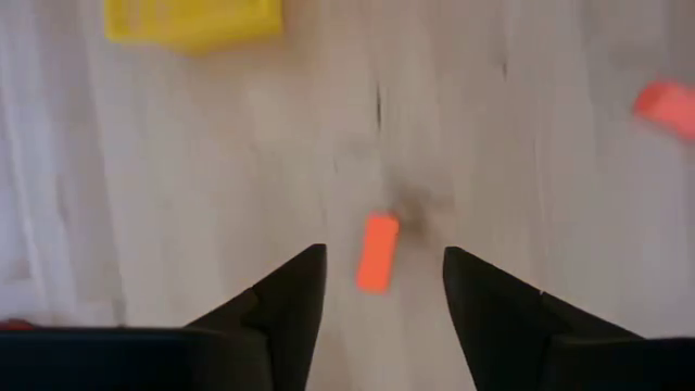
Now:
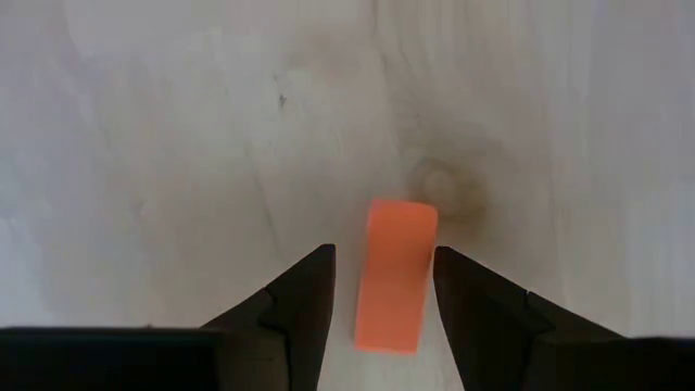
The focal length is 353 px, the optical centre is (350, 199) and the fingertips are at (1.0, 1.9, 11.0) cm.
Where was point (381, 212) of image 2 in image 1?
[375, 224]
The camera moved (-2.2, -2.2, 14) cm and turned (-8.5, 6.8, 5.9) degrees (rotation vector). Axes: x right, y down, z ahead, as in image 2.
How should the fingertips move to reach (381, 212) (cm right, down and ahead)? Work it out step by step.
Match in image 1: (375, 224)
Lens distortion: small
Without the rotation = (375, 224) rotated by (8.5, -6.8, -5.9) degrees = (333, 171)
Shift in x = 333 - 381 = -48 px
Pixels from centre = 333 - 350 = -17 px
Depth = (focal length * move right - pixels from centre * move ahead) / shift = (353 * (-2.2) - (-17) * 14) / (-48) = (-776.6 - (-238)) / (-48) = -538.6 / (-48) = 11.2 cm
Right of the camera = (x - centre x) * depth / focal length = (381 - 350) * 11.2 / 353 = 1.0 cm
Down from the camera = (y - centre y) * depth / focal length = (212 - 199) * 11.2 / 353 = 0.4 cm
Offset = (right, down, depth) - fingertips = (1.0, 0.4, 11.2) - (1.0, 1.9, 11.0) = (0.0, -1.5, 0.2) cm
Between the fingers? maybe
